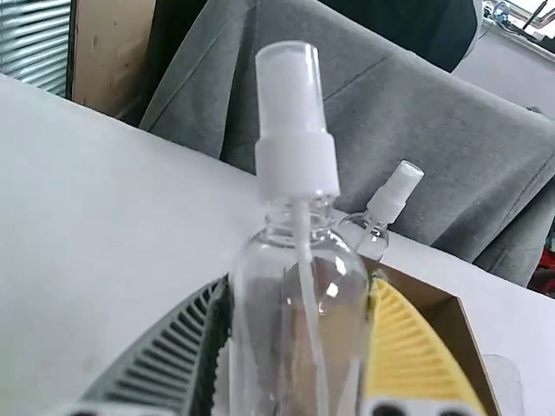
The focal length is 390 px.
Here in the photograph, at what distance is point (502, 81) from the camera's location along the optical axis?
1.785 metres

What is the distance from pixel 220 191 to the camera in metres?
0.415

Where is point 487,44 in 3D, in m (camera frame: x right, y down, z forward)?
(0.918, -0.726, 1.722)

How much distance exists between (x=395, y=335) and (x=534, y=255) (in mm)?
490

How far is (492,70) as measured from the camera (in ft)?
5.809

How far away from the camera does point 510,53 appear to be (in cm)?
172.1

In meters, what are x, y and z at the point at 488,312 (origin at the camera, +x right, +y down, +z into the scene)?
(0.231, 0.113, 0.432)

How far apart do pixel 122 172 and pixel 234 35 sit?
7.12 inches

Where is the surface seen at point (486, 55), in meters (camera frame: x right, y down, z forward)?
(0.924, -0.684, 1.742)

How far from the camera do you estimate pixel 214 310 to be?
0.350ft

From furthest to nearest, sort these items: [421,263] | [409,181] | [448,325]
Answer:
1. [421,263]
2. [448,325]
3. [409,181]

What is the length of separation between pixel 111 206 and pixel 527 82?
6.571ft

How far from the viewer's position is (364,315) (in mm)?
110

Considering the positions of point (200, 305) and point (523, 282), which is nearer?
point (200, 305)

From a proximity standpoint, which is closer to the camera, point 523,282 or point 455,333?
point 455,333

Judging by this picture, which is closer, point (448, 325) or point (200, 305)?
point (200, 305)

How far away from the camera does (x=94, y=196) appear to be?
0.337 meters

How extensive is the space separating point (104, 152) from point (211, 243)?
148 millimetres

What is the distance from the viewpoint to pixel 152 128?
481mm

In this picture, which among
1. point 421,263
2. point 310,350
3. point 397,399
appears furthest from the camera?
point 421,263

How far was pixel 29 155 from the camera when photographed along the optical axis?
1.135ft

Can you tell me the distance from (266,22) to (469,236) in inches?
13.84

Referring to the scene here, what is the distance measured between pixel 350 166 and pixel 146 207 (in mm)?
257
